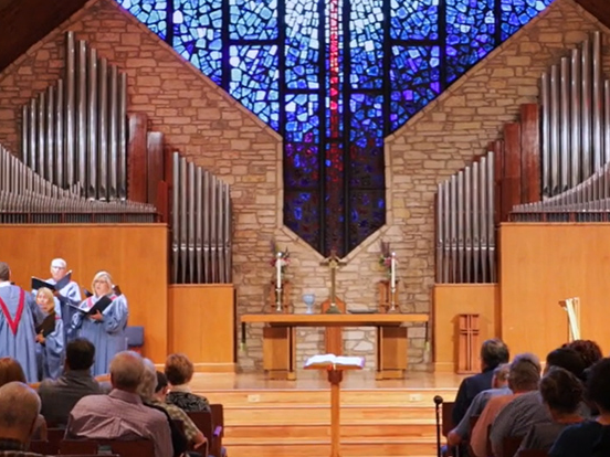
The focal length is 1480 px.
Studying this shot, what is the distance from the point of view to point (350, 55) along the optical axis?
665 inches

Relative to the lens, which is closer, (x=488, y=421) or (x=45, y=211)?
(x=488, y=421)

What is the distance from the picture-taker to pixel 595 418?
5.65 meters

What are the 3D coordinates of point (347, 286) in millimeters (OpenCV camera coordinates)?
(477, 649, 16490)

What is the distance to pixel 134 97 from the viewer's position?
1664 centimetres

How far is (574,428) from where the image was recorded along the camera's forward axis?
16.7 feet

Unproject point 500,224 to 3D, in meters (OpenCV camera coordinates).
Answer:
(2.08, -0.04, 15.67)

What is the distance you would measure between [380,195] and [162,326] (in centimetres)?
303

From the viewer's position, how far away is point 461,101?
54.4 ft

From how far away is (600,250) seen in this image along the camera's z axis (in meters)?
15.5

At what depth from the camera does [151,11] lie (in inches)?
664

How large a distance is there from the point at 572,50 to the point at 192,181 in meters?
4.48

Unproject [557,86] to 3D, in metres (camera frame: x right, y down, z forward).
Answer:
(2.77, -1.56, 16.09)

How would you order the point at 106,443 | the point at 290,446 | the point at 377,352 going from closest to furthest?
the point at 106,443
the point at 290,446
the point at 377,352

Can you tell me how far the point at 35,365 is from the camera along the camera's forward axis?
1330cm

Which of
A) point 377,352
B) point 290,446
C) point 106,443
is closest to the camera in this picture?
point 106,443

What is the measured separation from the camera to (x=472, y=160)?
16.6m

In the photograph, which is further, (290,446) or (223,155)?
(223,155)

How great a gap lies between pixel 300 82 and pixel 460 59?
185cm

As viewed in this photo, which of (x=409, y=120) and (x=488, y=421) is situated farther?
(x=409, y=120)

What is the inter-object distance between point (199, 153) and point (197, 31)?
4.68 feet

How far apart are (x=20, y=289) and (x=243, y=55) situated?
16.2ft

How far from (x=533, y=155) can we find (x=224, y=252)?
3.50 metres
